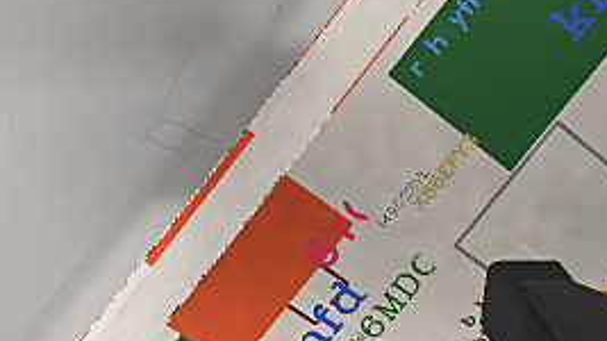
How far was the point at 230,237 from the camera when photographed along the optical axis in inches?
6.93

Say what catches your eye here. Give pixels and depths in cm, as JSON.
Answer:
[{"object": "book", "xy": [442, 160], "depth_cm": 17.6}]

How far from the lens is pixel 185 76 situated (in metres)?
0.187

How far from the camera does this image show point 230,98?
0.191 meters

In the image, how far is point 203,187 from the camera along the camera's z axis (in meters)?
0.194
